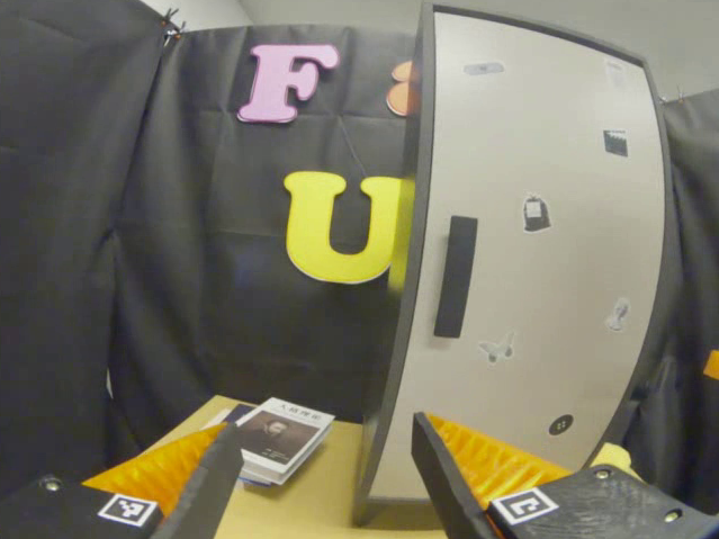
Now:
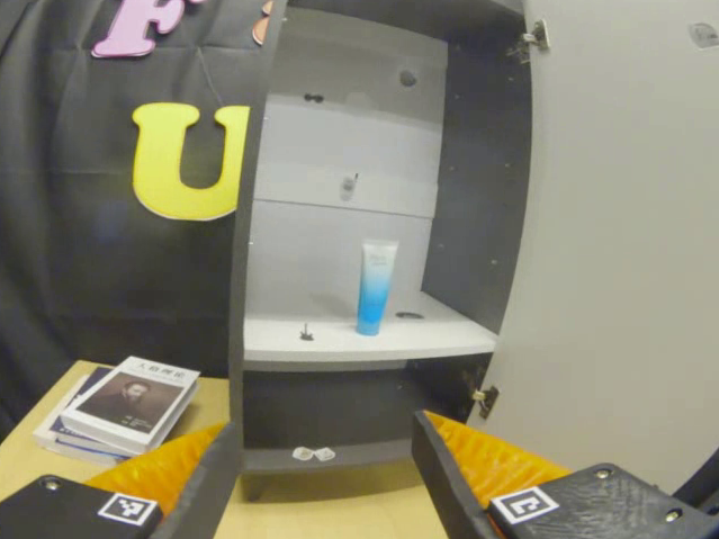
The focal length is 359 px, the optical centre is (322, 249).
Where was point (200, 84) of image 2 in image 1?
[344, 154]
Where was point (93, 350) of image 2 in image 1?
[234, 388]
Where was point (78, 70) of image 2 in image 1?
[226, 133]
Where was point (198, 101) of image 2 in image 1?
[344, 171]
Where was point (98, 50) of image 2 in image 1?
[243, 114]
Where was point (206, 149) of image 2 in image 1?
[353, 217]
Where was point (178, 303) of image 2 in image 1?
[323, 353]
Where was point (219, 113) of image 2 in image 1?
[365, 183]
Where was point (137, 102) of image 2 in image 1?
[287, 169]
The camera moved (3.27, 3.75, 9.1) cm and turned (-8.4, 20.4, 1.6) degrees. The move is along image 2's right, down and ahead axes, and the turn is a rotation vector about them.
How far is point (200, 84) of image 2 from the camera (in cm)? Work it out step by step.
Same point in image 1: (344, 154)
Lens distortion: too large to triangulate
Depth by eye ≈ 81.5 cm
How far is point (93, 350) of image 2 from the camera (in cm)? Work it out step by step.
Same point in image 1: (234, 388)
Lens distortion: too large to triangulate
Depth by eye ≈ 81.9 cm
